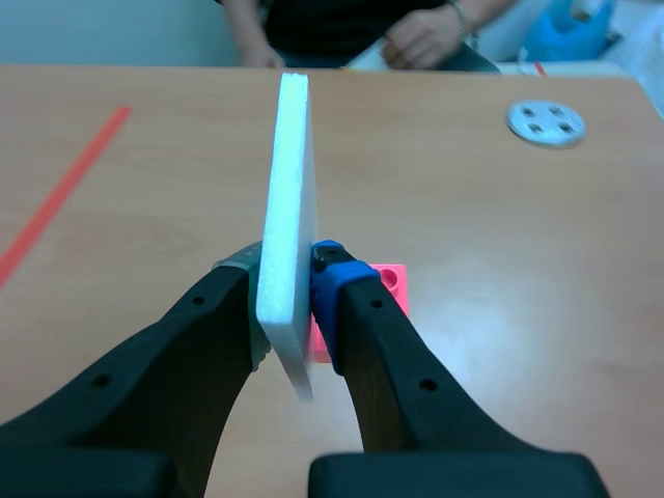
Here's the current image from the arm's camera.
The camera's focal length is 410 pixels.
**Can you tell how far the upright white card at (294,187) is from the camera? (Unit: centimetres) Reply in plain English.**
The upright white card at (294,187) is at a depth of 9.1cm.

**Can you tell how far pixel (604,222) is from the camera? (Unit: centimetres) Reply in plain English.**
Pixel (604,222) is at a depth of 34.6cm.

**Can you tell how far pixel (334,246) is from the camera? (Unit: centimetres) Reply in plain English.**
Pixel (334,246) is at a depth of 12.1cm.

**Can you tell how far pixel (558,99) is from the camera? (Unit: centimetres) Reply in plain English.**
Pixel (558,99) is at a depth of 46.0cm.

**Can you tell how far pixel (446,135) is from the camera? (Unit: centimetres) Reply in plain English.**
Pixel (446,135) is at a depth of 42.6cm.

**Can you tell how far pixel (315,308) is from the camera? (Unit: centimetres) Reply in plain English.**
Pixel (315,308) is at a depth of 11.2cm.

